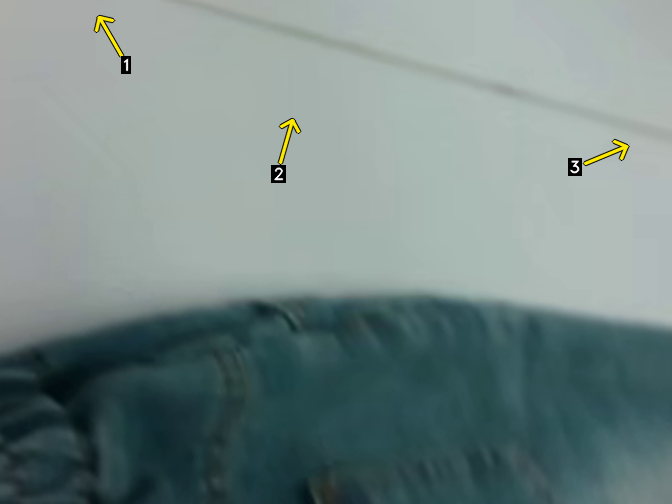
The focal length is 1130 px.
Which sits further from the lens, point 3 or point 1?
point 3
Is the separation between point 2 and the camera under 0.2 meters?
No
